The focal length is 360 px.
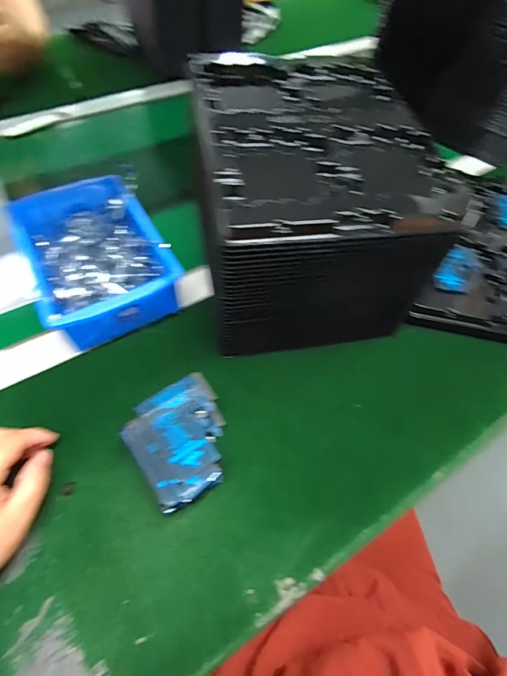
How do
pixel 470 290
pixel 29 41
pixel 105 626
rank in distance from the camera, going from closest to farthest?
1. pixel 105 626
2. pixel 470 290
3. pixel 29 41

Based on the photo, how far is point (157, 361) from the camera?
1.261ft

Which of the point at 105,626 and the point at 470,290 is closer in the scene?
the point at 105,626

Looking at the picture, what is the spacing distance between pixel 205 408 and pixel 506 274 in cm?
40.1

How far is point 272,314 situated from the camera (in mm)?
342

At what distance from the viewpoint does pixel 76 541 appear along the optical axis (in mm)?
289

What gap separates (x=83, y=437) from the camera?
0.342m

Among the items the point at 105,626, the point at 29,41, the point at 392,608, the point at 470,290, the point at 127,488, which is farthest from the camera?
the point at 29,41

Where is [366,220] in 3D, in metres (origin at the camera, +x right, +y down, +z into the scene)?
(0.086, -0.089, 0.277)

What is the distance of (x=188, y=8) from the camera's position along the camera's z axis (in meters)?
0.674

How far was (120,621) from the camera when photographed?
0.885 ft

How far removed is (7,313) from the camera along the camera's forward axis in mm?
404

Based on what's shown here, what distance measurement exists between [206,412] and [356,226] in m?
0.193

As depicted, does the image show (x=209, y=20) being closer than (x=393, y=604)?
No

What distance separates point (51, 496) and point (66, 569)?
2.40 inches

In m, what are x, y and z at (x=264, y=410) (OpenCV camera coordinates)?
(0.011, 0.071, 0.355)

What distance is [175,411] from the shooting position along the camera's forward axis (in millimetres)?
306

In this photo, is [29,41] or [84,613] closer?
[84,613]

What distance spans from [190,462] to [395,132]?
1.157 feet

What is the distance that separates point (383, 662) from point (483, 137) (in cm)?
78.0

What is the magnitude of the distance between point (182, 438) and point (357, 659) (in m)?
0.187

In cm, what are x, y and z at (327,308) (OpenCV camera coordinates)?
(7.1, -2.8, 35.1)

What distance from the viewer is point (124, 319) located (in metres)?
0.386
